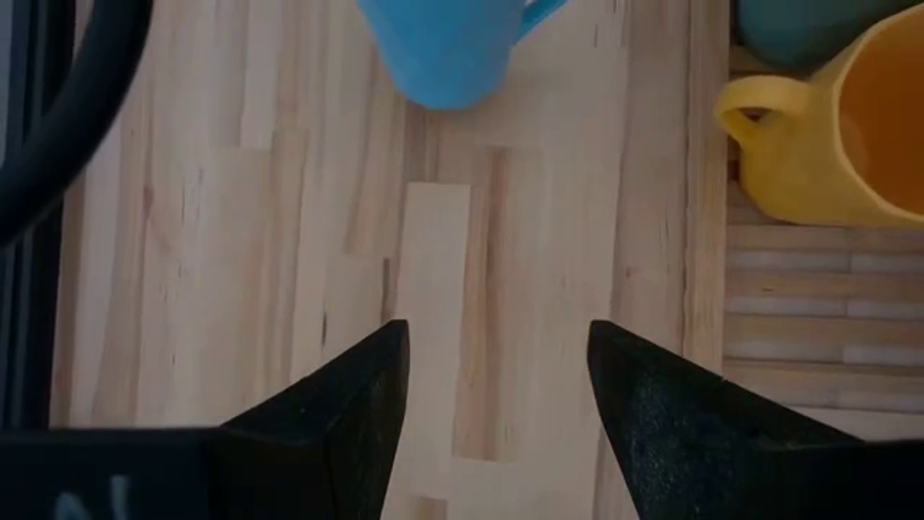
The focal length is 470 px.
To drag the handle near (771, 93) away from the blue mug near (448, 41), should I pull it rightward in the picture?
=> yes
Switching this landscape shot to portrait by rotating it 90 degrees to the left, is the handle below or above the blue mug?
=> above
